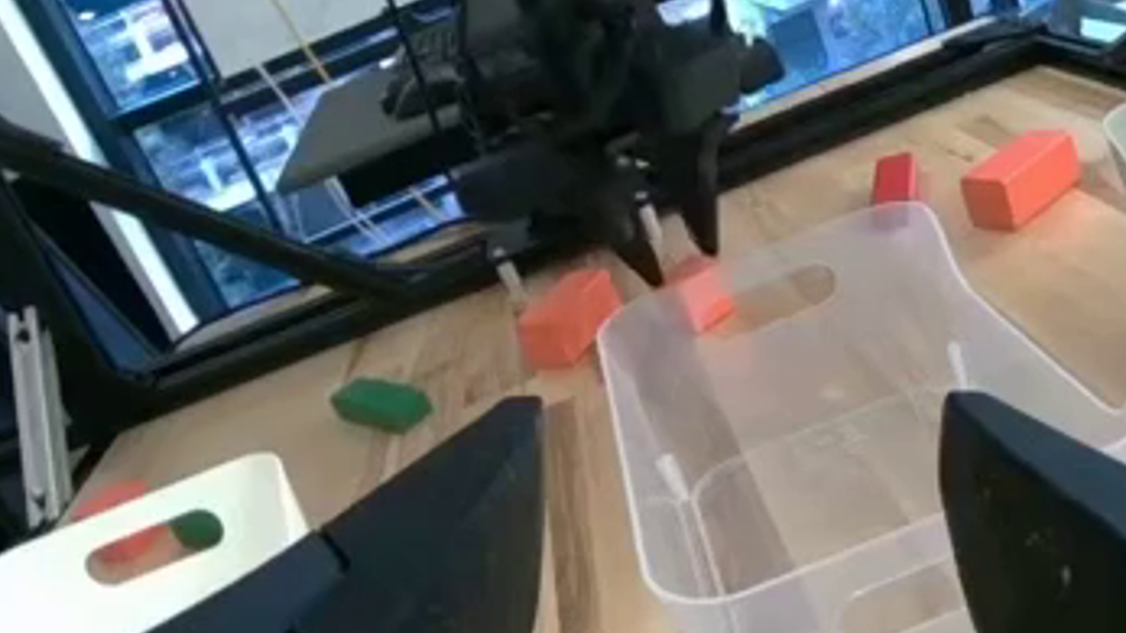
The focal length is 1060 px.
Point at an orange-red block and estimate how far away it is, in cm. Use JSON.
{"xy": [696, 284], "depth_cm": 43.2}
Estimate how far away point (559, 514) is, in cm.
45.7
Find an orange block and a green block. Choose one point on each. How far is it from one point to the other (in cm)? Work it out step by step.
Orange block: at (1030, 173), depth ≈ 54.9 cm
Green block: at (387, 404), depth ≈ 59.8 cm
Difference across the image ≈ 37.0 cm
Depth difference = 59.8 - 54.9 = 4.9 cm
Total distance = √(difference across the image² + depth difference²) = √(37.0² + 4.9²) = 37.3 cm
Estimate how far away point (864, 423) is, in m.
0.439
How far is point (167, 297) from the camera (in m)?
3.191
